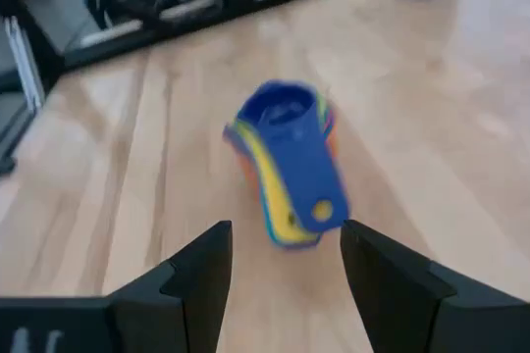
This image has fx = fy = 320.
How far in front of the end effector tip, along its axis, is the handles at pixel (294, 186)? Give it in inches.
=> 2.9 inches in the pointing direction.
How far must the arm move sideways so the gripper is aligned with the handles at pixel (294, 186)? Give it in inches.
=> 0.5 inches to the right or so.
